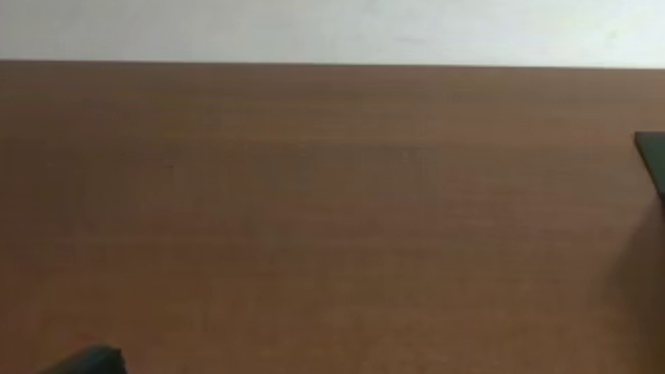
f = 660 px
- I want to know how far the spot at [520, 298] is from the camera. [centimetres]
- ~35.5 centimetres
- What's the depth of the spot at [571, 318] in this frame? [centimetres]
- ~34.0 centimetres
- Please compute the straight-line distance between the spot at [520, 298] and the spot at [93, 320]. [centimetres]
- ~22.7 centimetres
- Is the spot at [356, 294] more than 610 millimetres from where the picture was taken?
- nope
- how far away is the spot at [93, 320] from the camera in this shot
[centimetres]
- ~37.5 centimetres
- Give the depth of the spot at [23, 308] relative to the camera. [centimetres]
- ~38.9 centimetres
